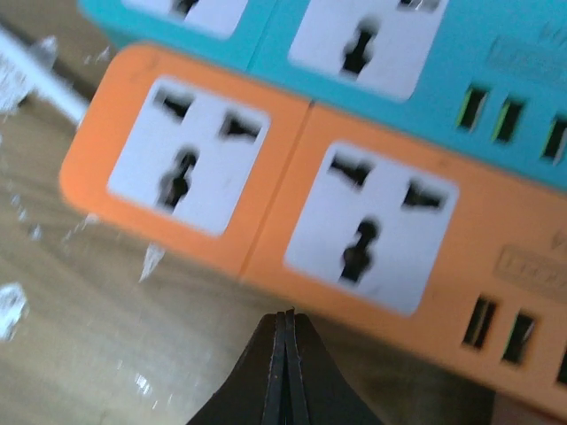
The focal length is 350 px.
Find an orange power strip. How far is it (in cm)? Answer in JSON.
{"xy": [436, 252], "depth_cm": 8.2}
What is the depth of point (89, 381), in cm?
11.5
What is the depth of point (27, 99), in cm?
12.6
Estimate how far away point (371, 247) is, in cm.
8.3
